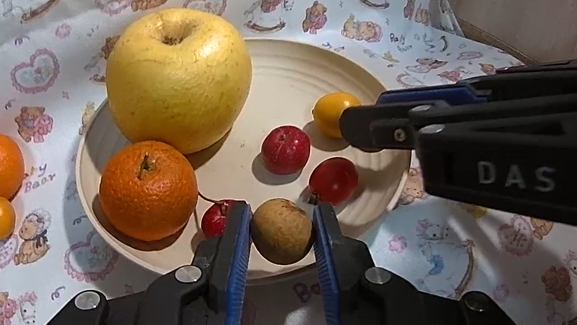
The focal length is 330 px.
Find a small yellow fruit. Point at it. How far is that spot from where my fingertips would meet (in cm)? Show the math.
Where the fingertips would meet: at (277, 212), depth ≈ 13.1 cm
Small yellow fruit: at (329, 106), depth ≈ 19.8 cm
Ahead = object depth − fingertip depth = 19.8 − 13.1 = 6.7 cm
Right of the fingertips ≈ 3.1 cm
Down from the fingertips ≈ -4.6 cm
Straight-line distance = √(ahead² + right² + down²) = √(6.7² + 3.1² + (-4.6)²) = 8.7 cm
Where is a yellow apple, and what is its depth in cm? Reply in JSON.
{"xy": [181, 67], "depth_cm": 15.6}
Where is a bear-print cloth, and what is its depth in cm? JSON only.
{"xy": [6, 47], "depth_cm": 15.5}
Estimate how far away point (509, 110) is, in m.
0.076
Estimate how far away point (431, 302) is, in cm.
6.7
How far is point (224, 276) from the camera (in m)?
0.076
